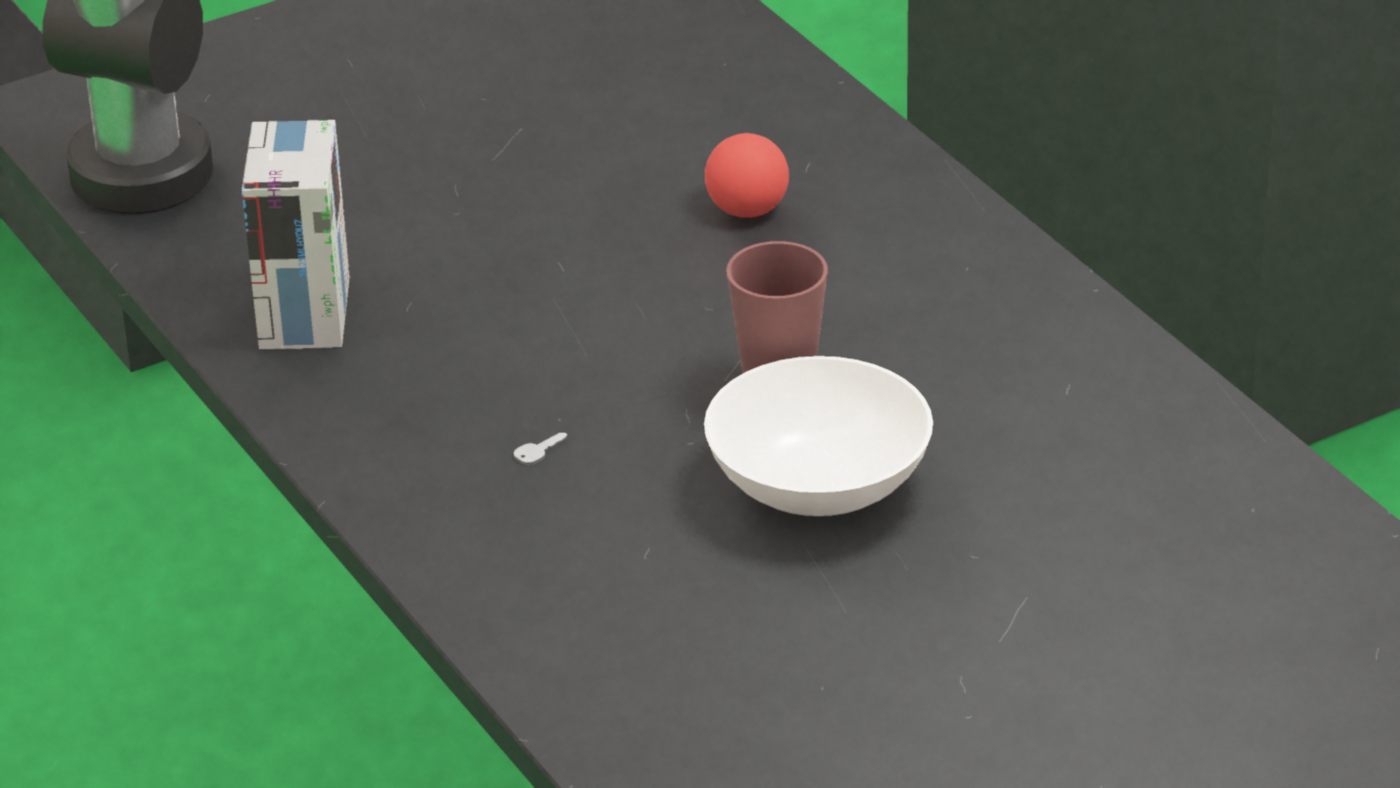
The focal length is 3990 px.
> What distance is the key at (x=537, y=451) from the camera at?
10.2 ft
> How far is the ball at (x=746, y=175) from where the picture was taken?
10.9 ft
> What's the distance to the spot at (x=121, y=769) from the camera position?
12.9 ft
